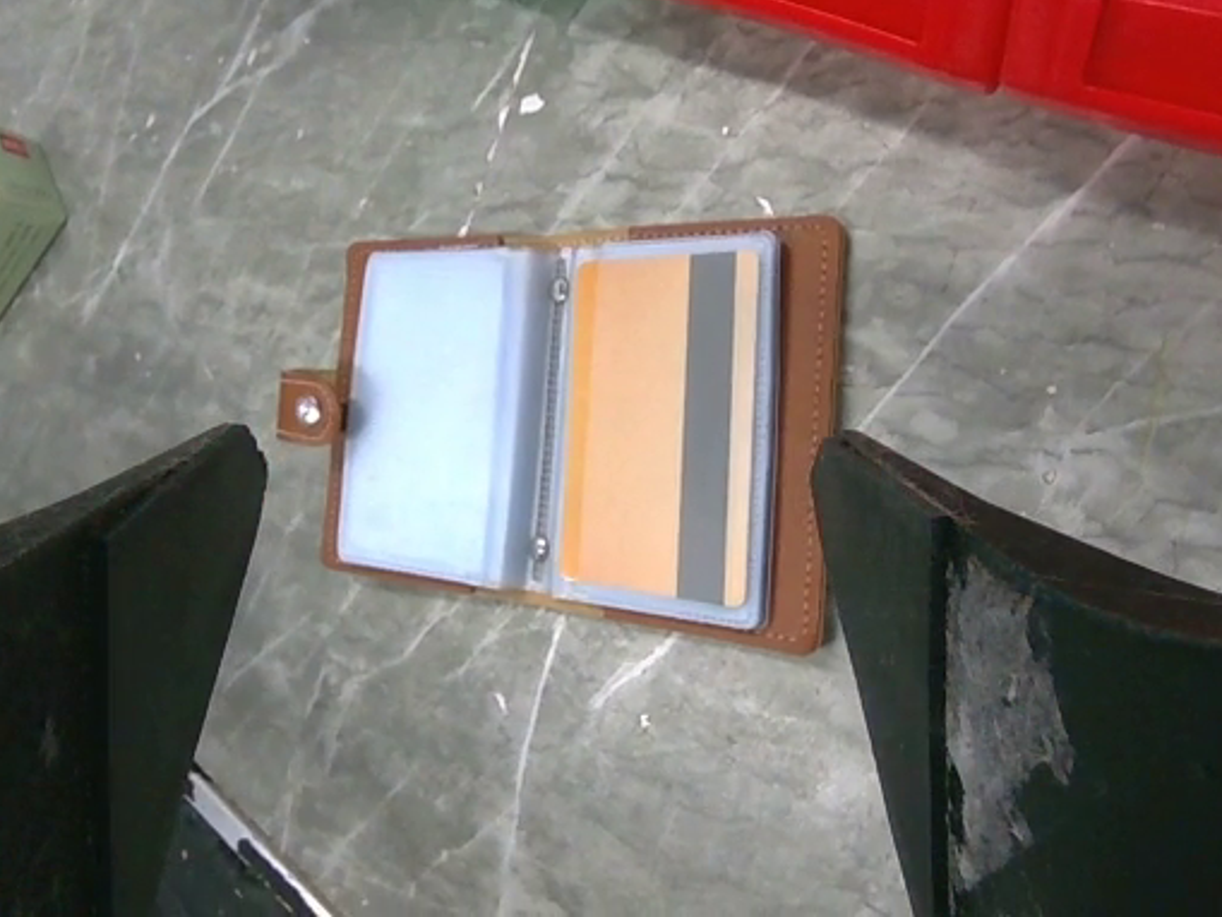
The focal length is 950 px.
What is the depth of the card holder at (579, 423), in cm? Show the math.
Real size ≈ 10.2 cm
Edges: (545, 603), (566, 237)
Size in the image = √((566 − 545)² + (603 − 237)²) = 367 px
Depth = focal length × real size / size in the image = 950 × 10.2 / 367 = 26.4 cm
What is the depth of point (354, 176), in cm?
32.9
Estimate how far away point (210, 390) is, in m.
0.358
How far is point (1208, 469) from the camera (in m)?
0.182
